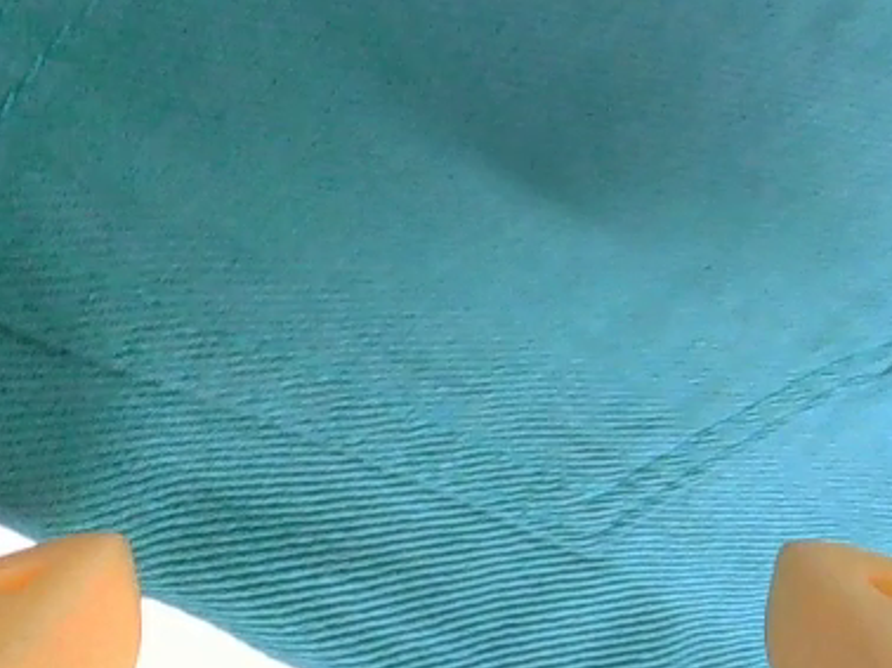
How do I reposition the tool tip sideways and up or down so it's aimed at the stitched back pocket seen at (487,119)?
Jog 0.5 cm to the right and 2.8 cm up.
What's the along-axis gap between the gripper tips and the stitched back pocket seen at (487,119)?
6.2 cm in the pointing direction.
